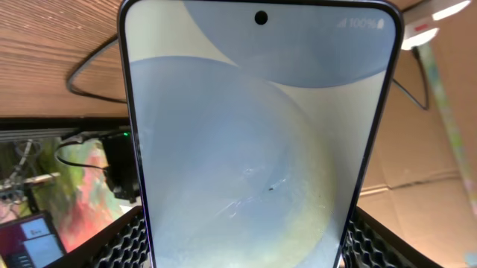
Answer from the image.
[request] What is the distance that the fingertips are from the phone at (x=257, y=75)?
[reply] It's 5.7cm.
